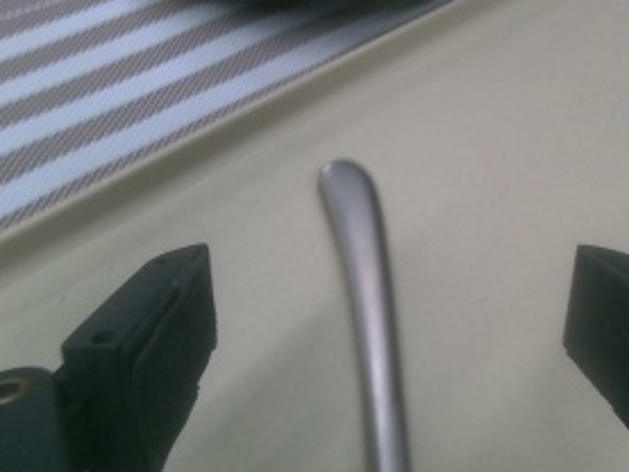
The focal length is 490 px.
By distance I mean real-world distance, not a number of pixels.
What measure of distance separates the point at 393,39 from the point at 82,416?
17.1cm

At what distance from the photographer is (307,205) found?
165mm

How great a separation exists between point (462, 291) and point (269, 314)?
6.1cm

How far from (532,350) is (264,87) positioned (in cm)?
13.4

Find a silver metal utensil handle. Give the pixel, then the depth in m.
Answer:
[364,300], 0.150 m

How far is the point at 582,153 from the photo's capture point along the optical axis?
18.3 cm

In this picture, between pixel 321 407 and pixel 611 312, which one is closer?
pixel 611 312

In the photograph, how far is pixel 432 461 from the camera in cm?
13.0

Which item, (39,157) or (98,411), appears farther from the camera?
(39,157)

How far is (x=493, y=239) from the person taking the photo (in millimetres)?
163

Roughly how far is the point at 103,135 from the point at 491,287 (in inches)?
5.60

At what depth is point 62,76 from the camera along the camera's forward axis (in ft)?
0.622

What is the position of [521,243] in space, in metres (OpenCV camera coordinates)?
(0.070, 0.003, 0.163)

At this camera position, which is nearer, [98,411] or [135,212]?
[98,411]

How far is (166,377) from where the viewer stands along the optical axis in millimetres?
76

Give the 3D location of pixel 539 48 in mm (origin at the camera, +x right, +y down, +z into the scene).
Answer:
(98, -81, 209)

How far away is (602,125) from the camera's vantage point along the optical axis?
0.191 meters

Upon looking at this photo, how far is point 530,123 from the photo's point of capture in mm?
188
